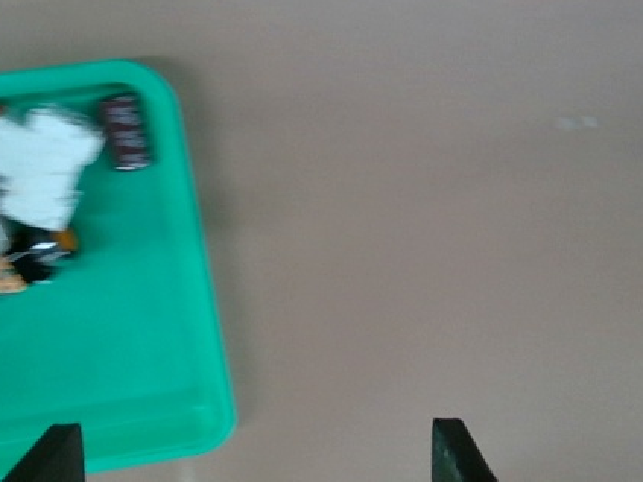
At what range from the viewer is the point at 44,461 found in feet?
0.421

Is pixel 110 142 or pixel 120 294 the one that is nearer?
pixel 110 142

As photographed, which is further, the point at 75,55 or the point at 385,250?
the point at 385,250

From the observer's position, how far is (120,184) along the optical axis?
428 millimetres

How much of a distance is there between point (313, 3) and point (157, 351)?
0.998 feet

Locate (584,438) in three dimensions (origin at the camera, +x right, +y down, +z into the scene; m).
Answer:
(0.268, 0.201, 0.621)

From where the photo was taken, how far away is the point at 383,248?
0.490 metres

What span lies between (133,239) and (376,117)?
0.208 meters

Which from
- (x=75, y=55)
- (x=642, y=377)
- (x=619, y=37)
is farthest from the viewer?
(x=642, y=377)

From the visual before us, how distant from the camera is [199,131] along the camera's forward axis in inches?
16.67

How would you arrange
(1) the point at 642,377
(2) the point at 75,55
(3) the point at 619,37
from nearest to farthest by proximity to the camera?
(2) the point at 75,55 < (3) the point at 619,37 < (1) the point at 642,377

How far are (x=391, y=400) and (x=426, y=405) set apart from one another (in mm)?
36

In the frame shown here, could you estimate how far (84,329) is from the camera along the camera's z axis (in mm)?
473

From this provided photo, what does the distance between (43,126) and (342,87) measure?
8.20 inches

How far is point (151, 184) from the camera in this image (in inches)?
17.00

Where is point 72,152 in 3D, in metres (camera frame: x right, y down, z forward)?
(-0.165, -0.058, 0.381)

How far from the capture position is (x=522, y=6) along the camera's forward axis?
0.426 m

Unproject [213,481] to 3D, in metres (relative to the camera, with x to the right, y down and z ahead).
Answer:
(-0.102, 0.226, 0.563)

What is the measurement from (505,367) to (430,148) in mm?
233

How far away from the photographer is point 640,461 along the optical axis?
2.128 ft

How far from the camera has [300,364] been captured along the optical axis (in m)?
0.524

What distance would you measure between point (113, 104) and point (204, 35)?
7.8 centimetres
